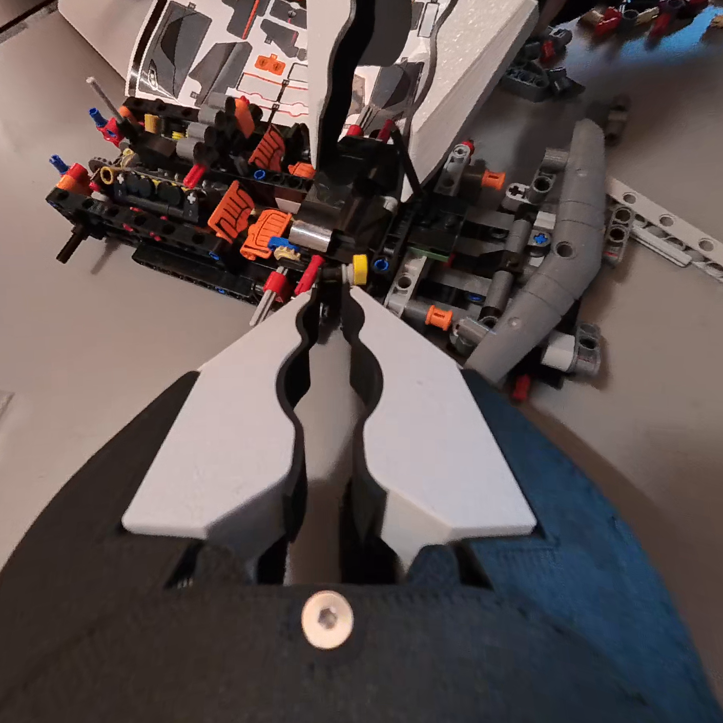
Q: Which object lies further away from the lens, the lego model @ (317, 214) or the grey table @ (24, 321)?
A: The grey table
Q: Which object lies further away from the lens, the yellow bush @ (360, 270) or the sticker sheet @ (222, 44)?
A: The sticker sheet
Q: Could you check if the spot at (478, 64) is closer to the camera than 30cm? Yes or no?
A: Yes
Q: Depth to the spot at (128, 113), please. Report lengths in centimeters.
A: Roughly 20.0cm
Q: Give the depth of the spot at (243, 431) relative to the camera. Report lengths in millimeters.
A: Roughly 79mm
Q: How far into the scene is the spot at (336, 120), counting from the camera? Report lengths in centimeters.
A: Roughly 14.6cm
